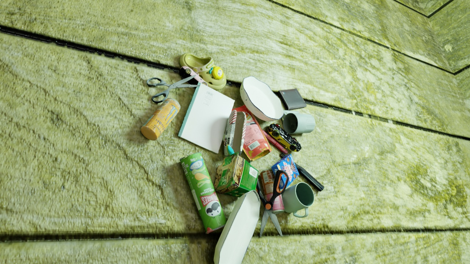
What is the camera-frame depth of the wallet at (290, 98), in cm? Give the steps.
Edge pixels: (278, 91), (306, 106)
Real span parallel to the image plane ≈ 13.5 cm
Span in the image = sqrt((306 - 278)^2 + (106 - 91)^2) = 32 px
Focal length ≈ 340 px
Depth = focal length * real span / span in the image = 340 * 13.5 / 32 = 143.4 cm
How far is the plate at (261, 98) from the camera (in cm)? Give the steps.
Edge pixels: (242, 80), (280, 118)
Real span parallel to the image plane ≈ 20.5 cm
Span in the image = sqrt((280 - 242)^2 + (118 - 80)^2) = 54 px
Depth = focal length * real span / span in the image = 340 * 20.5 / 54 = 129.1 cm
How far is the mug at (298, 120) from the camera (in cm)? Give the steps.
Edge pixels: (281, 119), (315, 125)
Real span parallel to the image plane ≈ 13.9 cm
Span in the image = sqrt((315 - 281)^2 + (125 - 119)^2) = 35 px
Depth = focal length * real span / span in the image = 340 * 13.9 / 35 = 135.0 cm
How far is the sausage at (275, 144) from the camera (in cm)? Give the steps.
Edge pixels: (263, 132), (288, 153)
Real span parallel to the image plane ≈ 12.4 cm
Span in the image = sqrt((288 - 263)^2 + (153 - 132)^2) = 33 px
Depth = focal length * real span / span in the image = 340 * 12.4 / 33 = 127.8 cm
